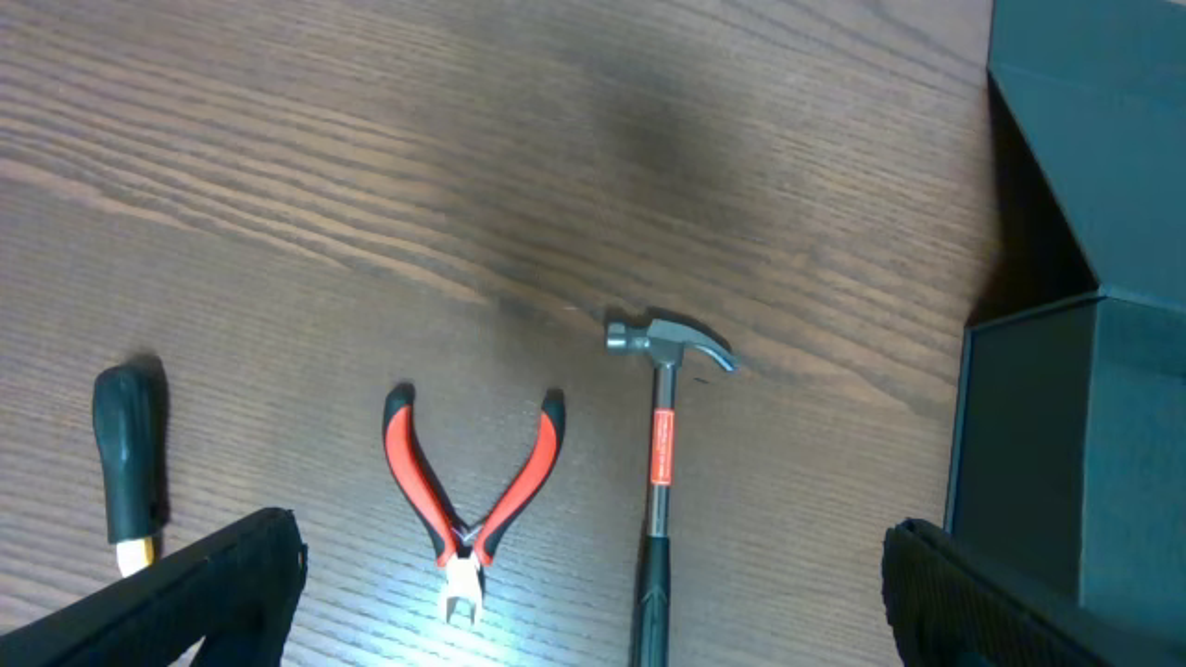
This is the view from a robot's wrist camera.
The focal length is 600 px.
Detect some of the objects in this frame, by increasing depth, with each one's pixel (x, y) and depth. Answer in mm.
dark green box: [1070, 445], 242 mm
dark green screwdriver: [130, 399], 263 mm
red pliers: [462, 549], 275 mm
small hammer: [664, 341], 294 mm

